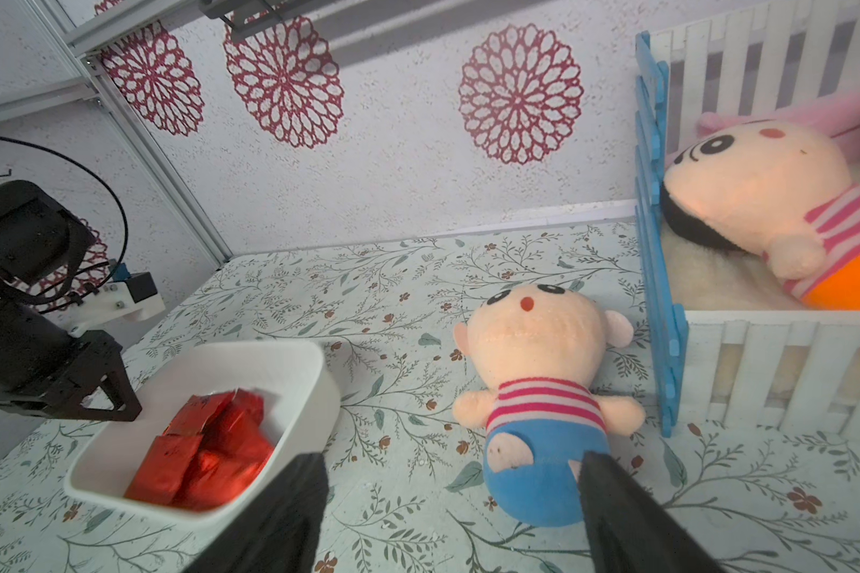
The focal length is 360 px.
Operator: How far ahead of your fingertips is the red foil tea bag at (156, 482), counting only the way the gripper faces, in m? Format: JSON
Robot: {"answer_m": 0.157}
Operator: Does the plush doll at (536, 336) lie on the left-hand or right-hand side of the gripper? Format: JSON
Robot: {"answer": "right"}
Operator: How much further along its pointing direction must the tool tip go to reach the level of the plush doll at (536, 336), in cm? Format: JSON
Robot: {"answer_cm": 15.7}
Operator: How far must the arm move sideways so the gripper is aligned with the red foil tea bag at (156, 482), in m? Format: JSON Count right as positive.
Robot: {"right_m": -0.282}
